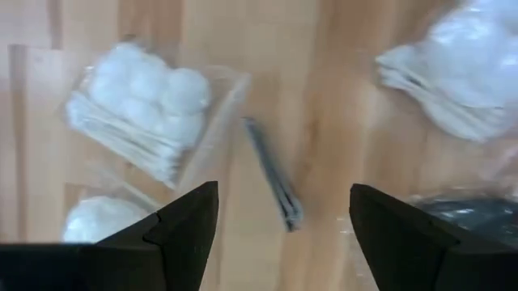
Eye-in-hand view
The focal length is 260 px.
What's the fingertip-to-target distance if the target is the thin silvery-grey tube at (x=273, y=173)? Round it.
Around 2 in to the thin silvery-grey tube at (x=273, y=173).
